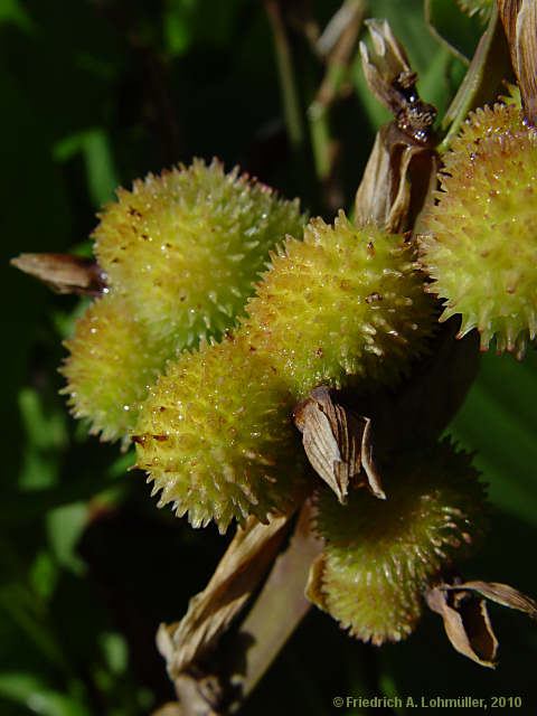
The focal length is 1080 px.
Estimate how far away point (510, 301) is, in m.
0.099
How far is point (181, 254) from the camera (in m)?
0.122
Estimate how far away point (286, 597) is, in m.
0.130
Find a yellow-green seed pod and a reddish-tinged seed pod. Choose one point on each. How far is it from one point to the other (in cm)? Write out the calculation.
Yellow-green seed pod: pixel (190, 247), depth: about 12.1 cm
Reddish-tinged seed pod: pixel (276, 368), depth: about 11.2 cm
Difference across the image: about 1.7 cm
Depth difference = 12.1 - 11.2 = 0.9 cm
Straight-line distance = sqrt(difference across the image^2 + depth difference^2) = sqrt(1.7^2 + 0.9^2) = 1.9 cm
